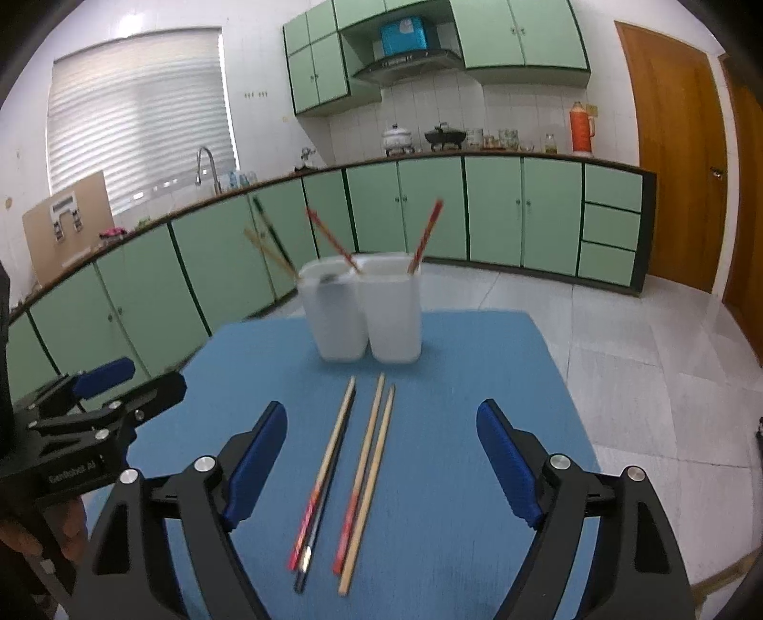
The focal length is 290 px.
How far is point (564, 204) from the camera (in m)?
1.316
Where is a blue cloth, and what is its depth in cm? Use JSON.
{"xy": [443, 547], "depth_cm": 17.2}
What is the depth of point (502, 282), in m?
1.657
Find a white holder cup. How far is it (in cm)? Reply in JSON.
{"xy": [332, 306], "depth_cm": 34.4}
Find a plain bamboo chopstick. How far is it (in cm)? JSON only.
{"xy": [351, 560], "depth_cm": 16.7}
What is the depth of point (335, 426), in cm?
29.8
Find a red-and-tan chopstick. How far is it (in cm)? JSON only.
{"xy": [427, 233], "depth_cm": 26.6}
